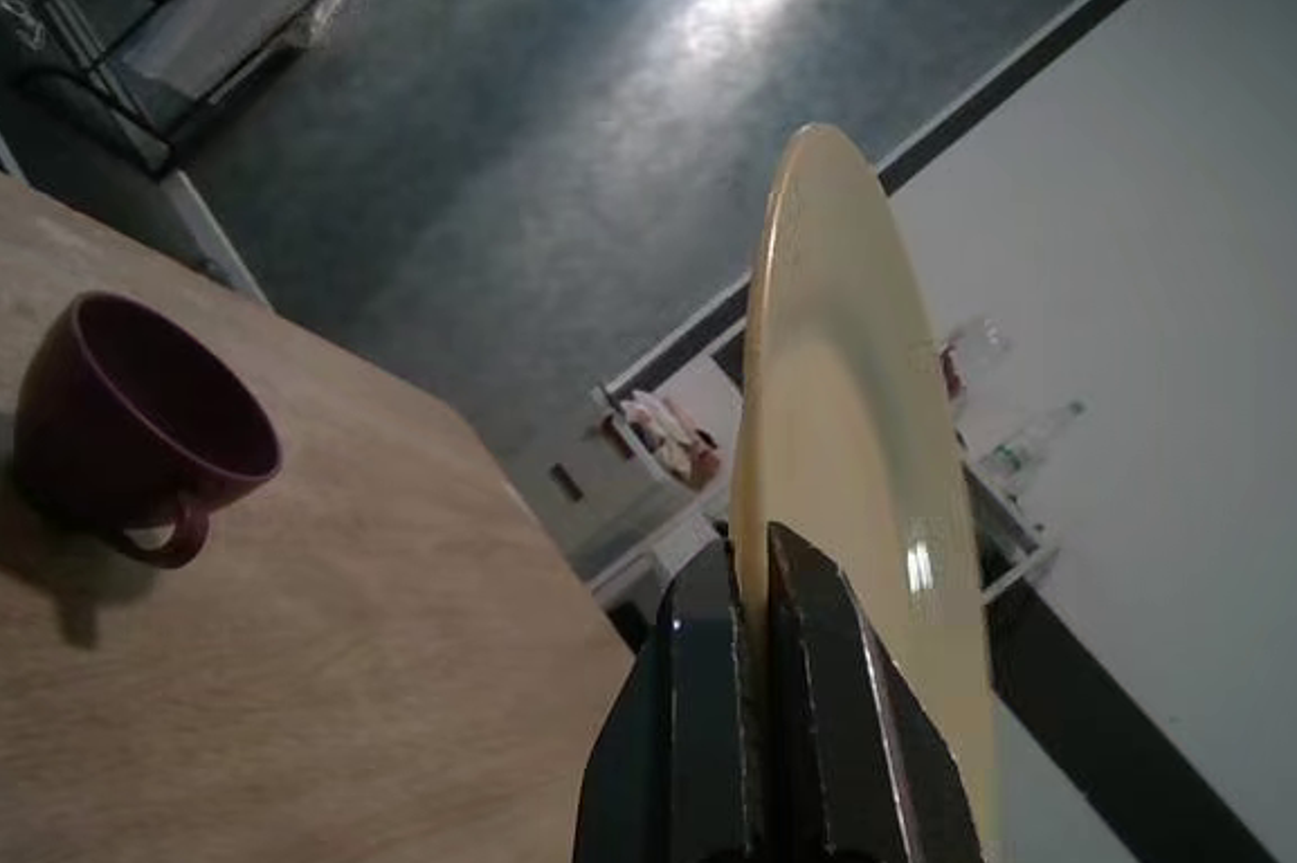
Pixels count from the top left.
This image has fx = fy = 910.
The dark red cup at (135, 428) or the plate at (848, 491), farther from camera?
The dark red cup
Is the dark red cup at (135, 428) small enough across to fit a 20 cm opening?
Yes
